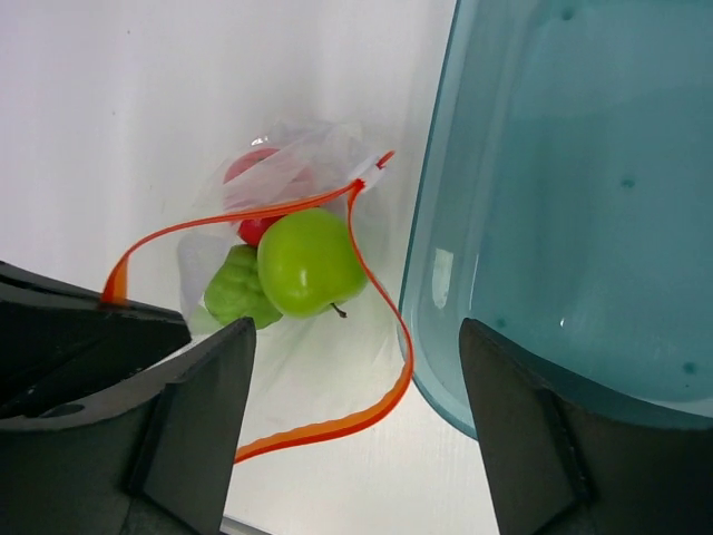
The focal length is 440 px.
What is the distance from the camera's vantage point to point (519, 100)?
0.34 m

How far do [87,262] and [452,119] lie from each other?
470 mm

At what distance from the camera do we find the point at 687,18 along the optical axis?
0.961ft

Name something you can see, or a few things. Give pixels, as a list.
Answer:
- strip (408, 354)

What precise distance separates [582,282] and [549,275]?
0.02 meters

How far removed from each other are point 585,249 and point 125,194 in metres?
0.48

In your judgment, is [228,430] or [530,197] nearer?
[228,430]

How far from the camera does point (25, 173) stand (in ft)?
1.86

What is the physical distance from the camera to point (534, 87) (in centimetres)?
33.1

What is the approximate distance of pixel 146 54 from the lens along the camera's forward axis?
482mm

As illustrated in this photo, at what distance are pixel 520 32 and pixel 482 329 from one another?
11.75 inches

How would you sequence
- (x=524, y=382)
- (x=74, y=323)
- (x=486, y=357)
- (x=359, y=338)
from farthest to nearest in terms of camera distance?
(x=359, y=338), (x=74, y=323), (x=486, y=357), (x=524, y=382)

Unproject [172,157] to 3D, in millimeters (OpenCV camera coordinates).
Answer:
(-205, -124, 470)

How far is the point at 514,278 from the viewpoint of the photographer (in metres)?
0.34

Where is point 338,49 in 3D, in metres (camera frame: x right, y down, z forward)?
(-0.021, -0.201, 0.393)

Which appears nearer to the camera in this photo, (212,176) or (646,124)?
(646,124)

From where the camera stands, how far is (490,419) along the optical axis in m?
0.12

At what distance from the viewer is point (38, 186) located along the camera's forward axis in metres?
0.56
